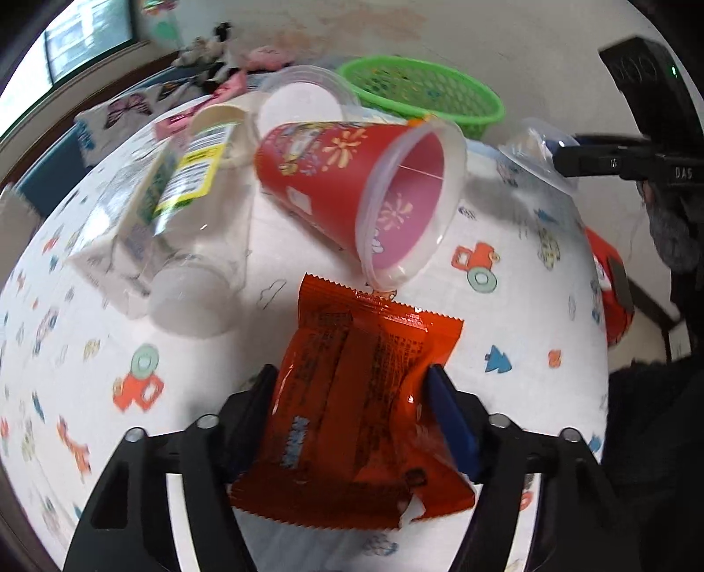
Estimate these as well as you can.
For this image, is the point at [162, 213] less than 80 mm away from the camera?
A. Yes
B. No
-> B
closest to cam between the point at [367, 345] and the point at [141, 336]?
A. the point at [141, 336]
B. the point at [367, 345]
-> B
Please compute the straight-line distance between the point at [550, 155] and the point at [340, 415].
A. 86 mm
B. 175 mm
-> B
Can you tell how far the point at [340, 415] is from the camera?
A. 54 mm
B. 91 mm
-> B
